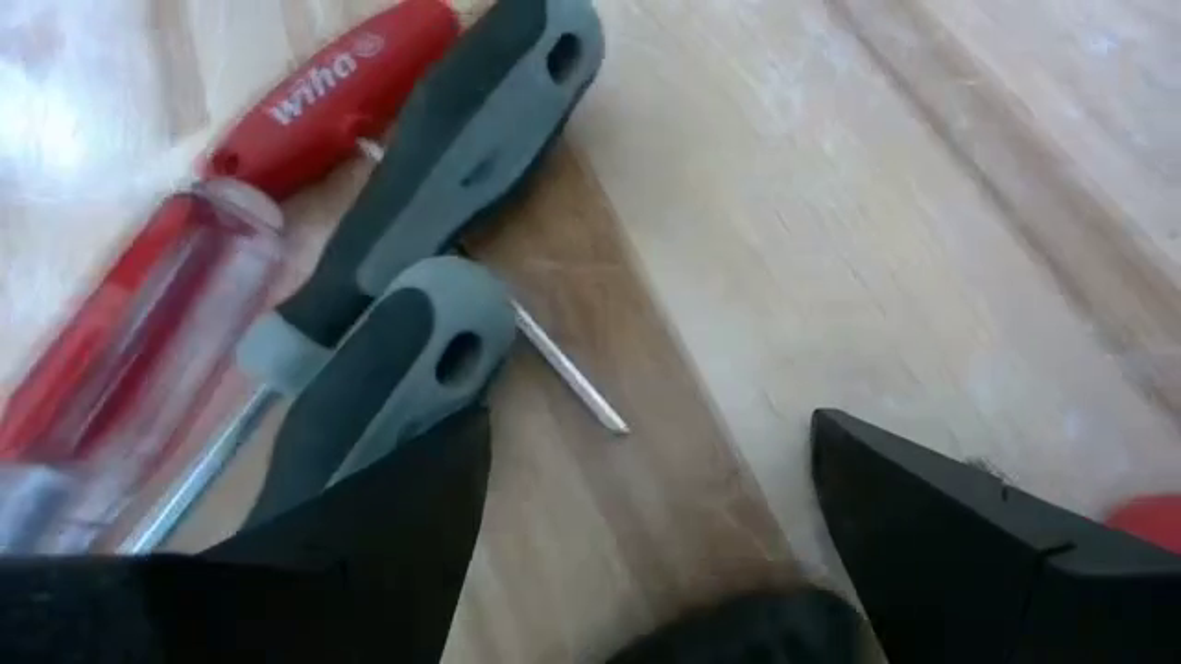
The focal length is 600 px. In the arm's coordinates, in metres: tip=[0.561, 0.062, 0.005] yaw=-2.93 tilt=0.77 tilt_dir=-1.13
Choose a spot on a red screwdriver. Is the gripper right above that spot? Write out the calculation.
Red screwdriver: pixel (325, 93)
Going straight down, the gripper lands at: (657, 437)
Gap right in the picture ≈ -0.070 m
Gap up in the picture ≈ 0.078 m
Picture right, in the arm's axes = (cos(yaw), sin(yaw)) = (cos(-2.93), sin(-2.93)) = (-0.978, -0.210)
Picture up, in the arm's axes = (-sin(yaw), cos(yaw)) = (0.210, -0.978)
Move = gap right · picture right + gap up · picture up = -0.070 · (-0.978, -0.210) + 0.078 · (0.210, -0.978) = (0.085, -0.062) m
New position = tip + move = (0.561, 0.062) + (0.085, -0.062) = (0.646, 0.000) m
Length of the move = √(0.085² + (-0.062)²) = 0.105 m
Lined up (within 0.02 m)? 0.105 ≥ 0.02, so no
